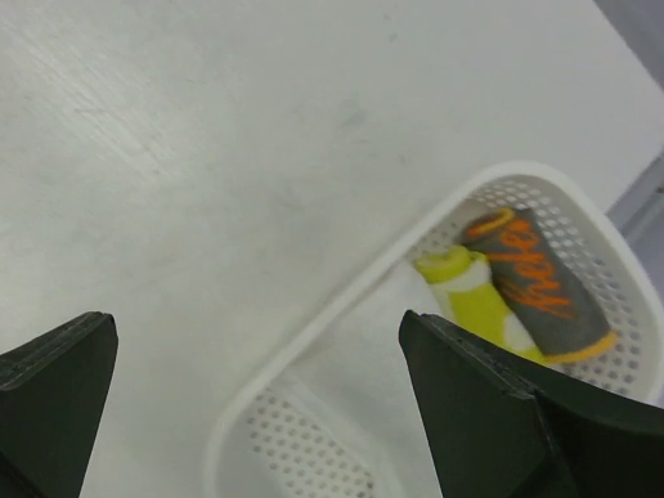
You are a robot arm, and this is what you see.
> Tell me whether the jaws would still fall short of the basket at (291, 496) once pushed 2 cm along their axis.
yes
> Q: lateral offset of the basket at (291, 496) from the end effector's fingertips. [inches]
right by 1.1 in
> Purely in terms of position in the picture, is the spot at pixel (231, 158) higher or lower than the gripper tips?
higher
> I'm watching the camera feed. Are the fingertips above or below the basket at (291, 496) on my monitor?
above
